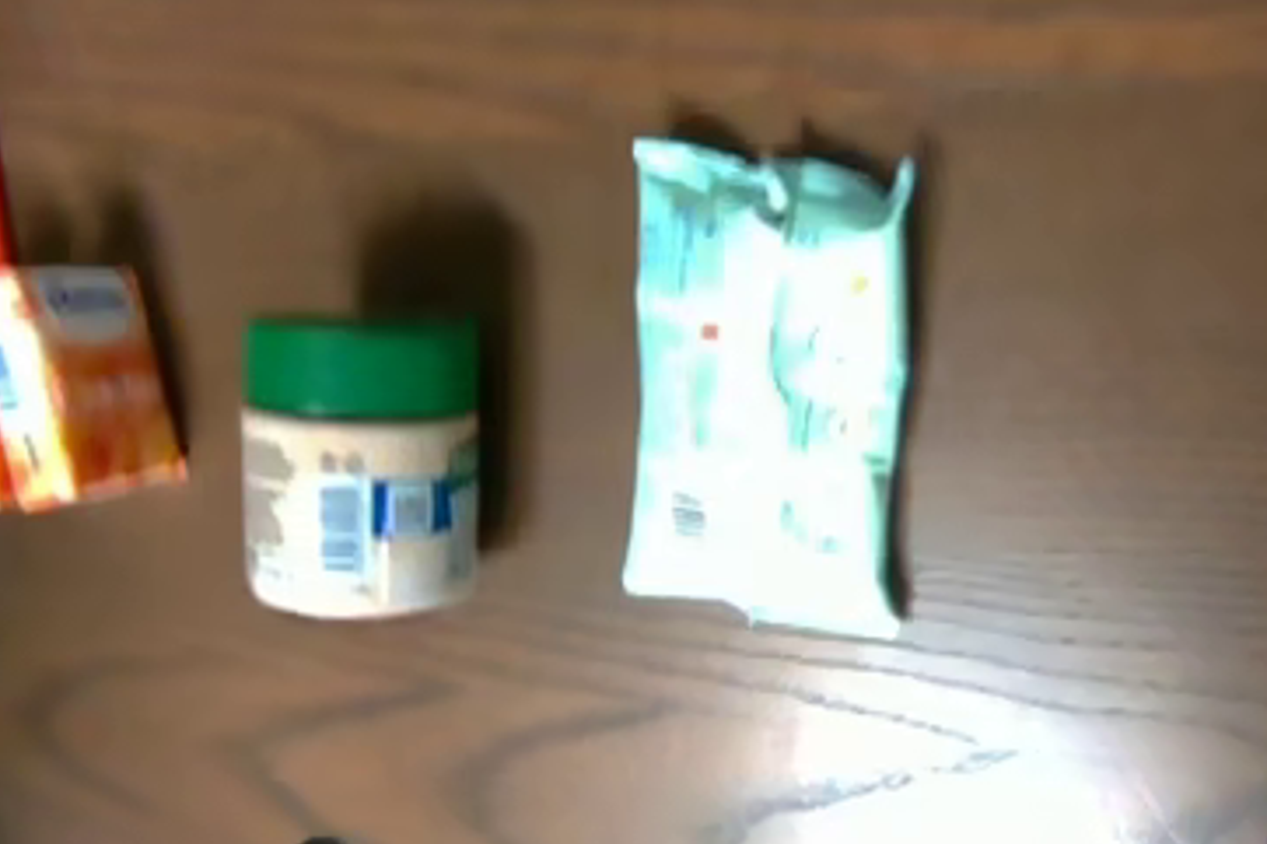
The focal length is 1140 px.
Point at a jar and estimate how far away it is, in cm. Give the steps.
Pixel: (365, 467)
Opposite edges: (360, 320), (360, 614)
Size in pixels = 614 − 320 = 294 px
Real size ≈ 8.2 cm
Depth = focal length × real size / size in pixels = 1140 × 8.2 / 294 = 31.8 cm
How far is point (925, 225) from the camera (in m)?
0.307
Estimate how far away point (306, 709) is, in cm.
41.5
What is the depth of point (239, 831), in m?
0.439
